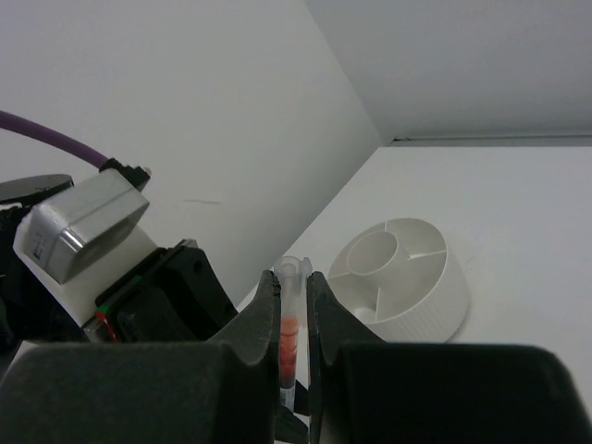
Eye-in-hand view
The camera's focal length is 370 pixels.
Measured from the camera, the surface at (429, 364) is 0.03 m away.
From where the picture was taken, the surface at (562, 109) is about 0.54 m away.
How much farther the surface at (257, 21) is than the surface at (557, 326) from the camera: 0.35 m.
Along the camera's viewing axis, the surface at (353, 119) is 0.85 m out.
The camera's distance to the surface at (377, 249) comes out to 0.42 m.
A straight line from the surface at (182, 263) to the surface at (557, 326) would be 0.35 m long.
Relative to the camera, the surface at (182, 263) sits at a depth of 0.20 m.
